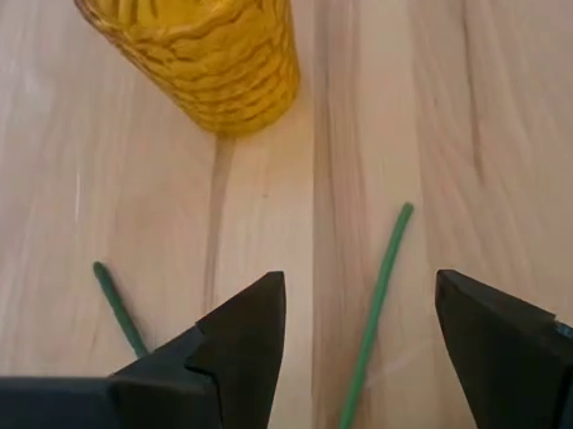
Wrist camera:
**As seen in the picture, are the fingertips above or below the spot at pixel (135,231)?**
below

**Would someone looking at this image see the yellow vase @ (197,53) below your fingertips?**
no

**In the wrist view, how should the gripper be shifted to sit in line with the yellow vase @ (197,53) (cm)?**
5.1 left, 6.2 up

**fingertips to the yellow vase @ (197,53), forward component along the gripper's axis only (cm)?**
4.9

